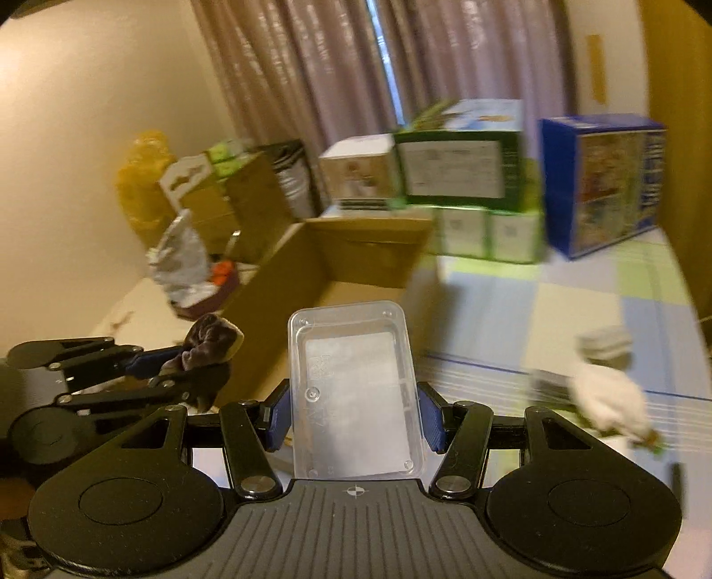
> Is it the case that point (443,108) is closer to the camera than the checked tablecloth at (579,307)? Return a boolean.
False
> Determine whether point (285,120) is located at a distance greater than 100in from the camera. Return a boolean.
False
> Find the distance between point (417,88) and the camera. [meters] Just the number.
1.220
